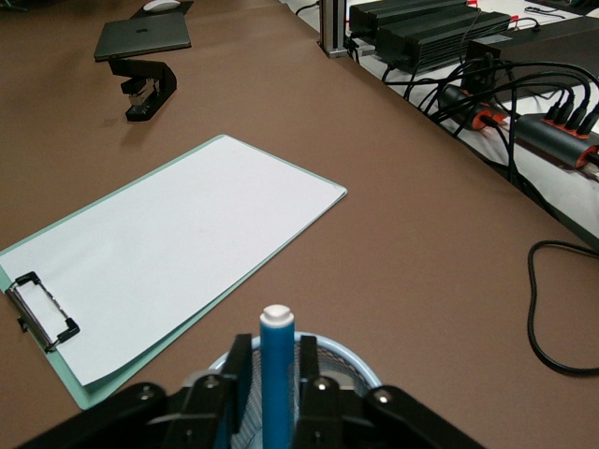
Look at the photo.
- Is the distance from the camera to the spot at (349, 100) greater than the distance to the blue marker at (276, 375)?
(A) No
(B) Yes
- B
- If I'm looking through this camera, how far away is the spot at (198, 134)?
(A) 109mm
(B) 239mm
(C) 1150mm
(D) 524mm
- D
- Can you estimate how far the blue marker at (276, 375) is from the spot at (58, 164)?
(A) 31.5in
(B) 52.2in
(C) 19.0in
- C
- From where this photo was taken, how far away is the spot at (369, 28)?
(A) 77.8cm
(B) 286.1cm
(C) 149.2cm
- A
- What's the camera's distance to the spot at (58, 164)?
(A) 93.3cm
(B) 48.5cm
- B
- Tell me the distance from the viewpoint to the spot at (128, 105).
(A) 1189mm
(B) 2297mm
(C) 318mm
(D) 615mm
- D
